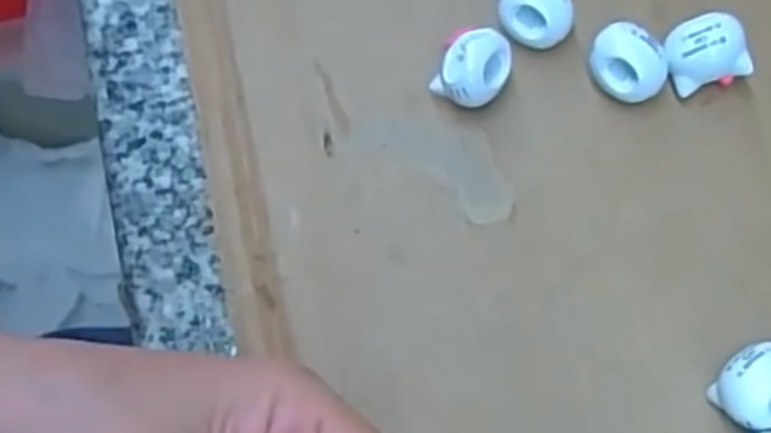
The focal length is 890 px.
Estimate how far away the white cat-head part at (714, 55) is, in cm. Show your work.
Edge pixels: (667, 64), (746, 36)
Actual size ≈ 2.7 cm
Apparent size = sqrt((746 - 667)^2 + (64 - 36)^2) = 84 px
Depth = focal length * actual size / apparent size = 890 * 2.7 / 84 = 28.6 cm
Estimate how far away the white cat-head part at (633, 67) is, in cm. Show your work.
Edge pixels: (628, 21), (628, 104)
Actual size ≈ 2.7 cm
Apparent size = 104 - 21 = 83 px
Depth = focal length * actual size / apparent size = 890 * 2.7 / 83 = 29.0 cm
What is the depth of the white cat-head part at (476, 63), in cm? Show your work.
Edge pixels: (495, 29), (457, 106)
Actual size ≈ 2.8 cm
Apparent size = sqrt((495 - 457)^2 + (106 - 29)^2) = 86 px
Depth = focal length * actual size / apparent size = 890 * 2.8 / 86 = 29.0 cm
